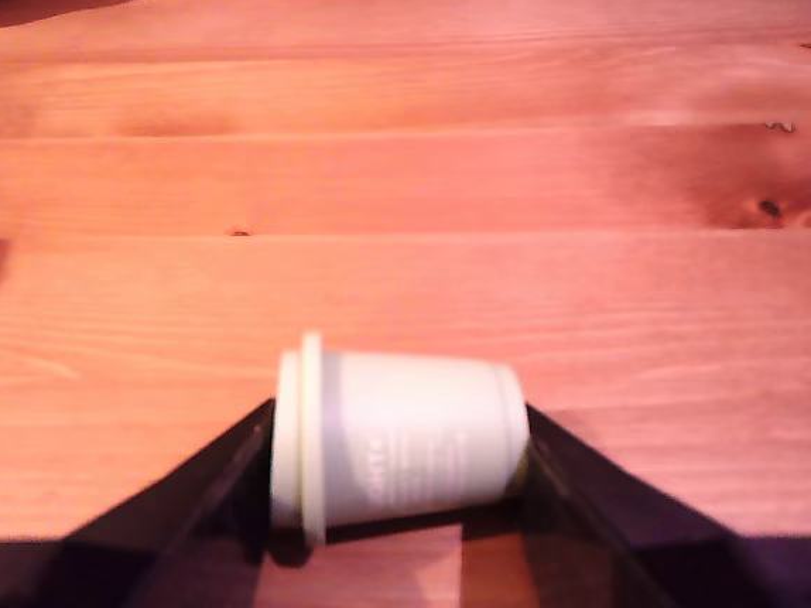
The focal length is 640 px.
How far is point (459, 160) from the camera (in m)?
0.199
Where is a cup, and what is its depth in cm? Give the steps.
Pixel: (382, 434)
Edges: (272, 434), (524, 461)
Size in the image = √((524 − 272)² + (461 − 434)²) = 253 px
Physical size ≈ 4.2 cm
Distance = focal length × physical size ÷ size in the image = 640 × 4.2 ÷ 253 = 10.6 cm
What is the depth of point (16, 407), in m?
0.148
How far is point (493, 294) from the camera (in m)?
0.162
